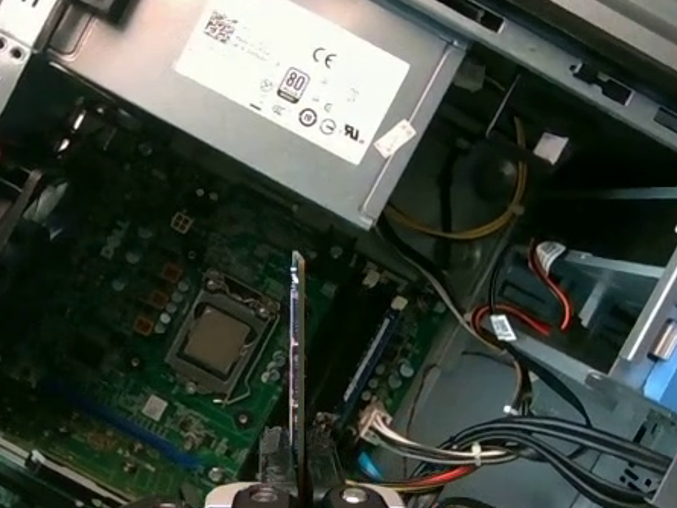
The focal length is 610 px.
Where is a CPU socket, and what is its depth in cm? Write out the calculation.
Pixel: (228, 321)
Opposite edges: (195, 384), (247, 287)
Size in pixels = √((247 − 195)² + (384 − 287)²) = 110 px
Actual size ≈ 6.6 cm
Distance = focal length × actual size / size in pixels = 610 × 6.6 / 110 = 36.6 cm
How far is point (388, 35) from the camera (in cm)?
22.3
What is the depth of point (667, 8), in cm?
38.1
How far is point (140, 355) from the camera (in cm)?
37.0
